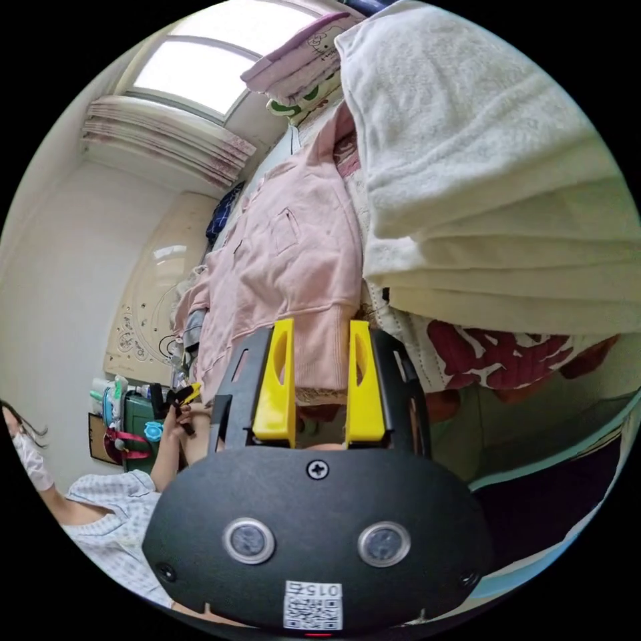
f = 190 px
- For this image, determine the depth of the point at (204, 244).
- Around 2.36 meters
- Which is further into the scene, the point at (157, 343) or the point at (256, 298)?
- The point at (157, 343)
- Could you estimate how far the point at (218, 170) is from the camera?
- Around 2.04 meters
- Depth estimate for the point at (248, 170), please.
- Around 2.19 meters
- How far away does the point at (193, 245) sit from the point where this was shot?
- Around 2.25 meters
